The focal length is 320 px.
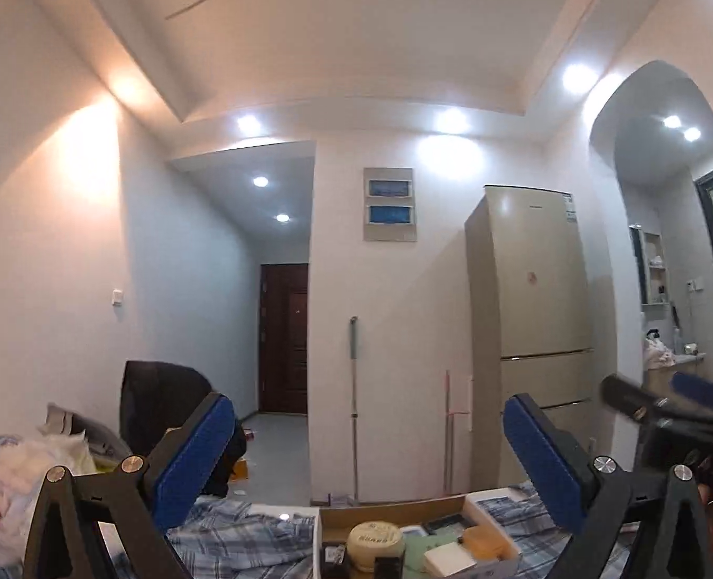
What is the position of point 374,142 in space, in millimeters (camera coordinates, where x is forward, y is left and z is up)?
(2022, -113, 990)

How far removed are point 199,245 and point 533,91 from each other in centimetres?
300.0

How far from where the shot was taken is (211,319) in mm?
3061

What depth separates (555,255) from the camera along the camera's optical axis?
1324mm

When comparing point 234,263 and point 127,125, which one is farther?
point 234,263

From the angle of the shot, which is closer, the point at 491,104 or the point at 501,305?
the point at 501,305

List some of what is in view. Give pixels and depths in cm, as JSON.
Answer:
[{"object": "white block", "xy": [449, 559], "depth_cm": 25.6}, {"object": "plaid cloth", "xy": [265, 567], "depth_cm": 28.3}, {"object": "round cream tin", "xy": [375, 538], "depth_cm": 30.6}, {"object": "small black case", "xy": [334, 561], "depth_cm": 28.5}, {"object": "orange block", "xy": [486, 540], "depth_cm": 28.3}, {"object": "green card", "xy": [420, 551], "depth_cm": 29.4}]

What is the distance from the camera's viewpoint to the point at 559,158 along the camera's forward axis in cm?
179.9

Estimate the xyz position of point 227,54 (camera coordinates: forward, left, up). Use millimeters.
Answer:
(1445, 784, 1411)

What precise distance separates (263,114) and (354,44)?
74.6 cm

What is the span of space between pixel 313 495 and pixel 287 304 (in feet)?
10.29

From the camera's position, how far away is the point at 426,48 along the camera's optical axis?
1.47m

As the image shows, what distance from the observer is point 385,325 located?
179.7cm

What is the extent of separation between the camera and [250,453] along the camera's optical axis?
254.0 centimetres

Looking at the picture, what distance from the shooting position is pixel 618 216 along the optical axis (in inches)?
55.81

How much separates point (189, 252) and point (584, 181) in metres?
3.12

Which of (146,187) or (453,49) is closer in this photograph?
(453,49)

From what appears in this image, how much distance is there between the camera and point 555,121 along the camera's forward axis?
1681 mm
